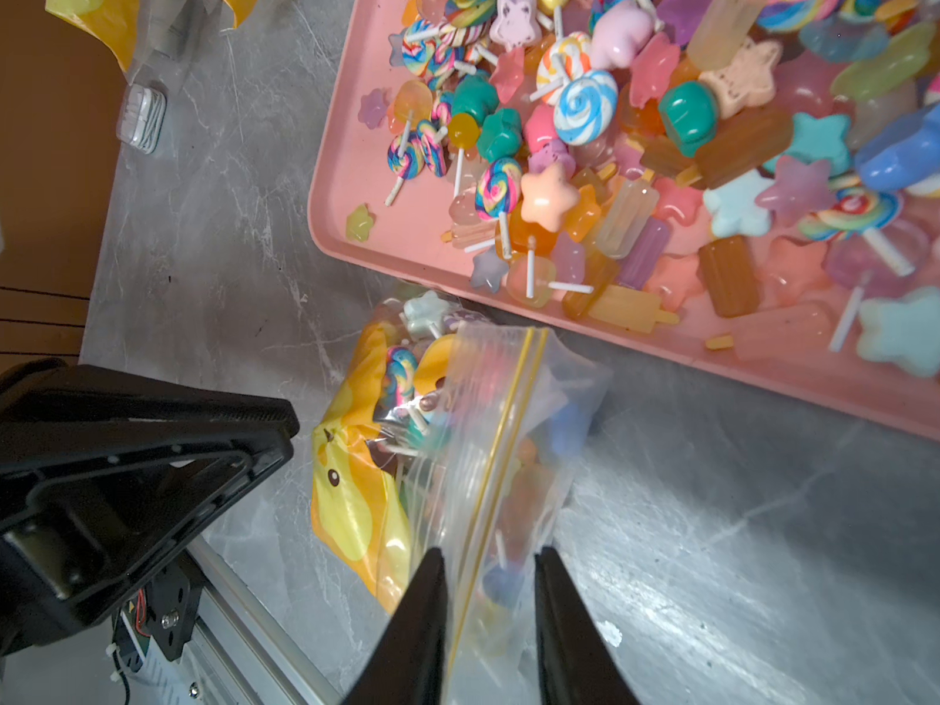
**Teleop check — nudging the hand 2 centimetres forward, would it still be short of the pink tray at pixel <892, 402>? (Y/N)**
Y

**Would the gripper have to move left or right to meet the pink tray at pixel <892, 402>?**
The side of the gripper that the pink tray at pixel <892, 402> is on is the right.

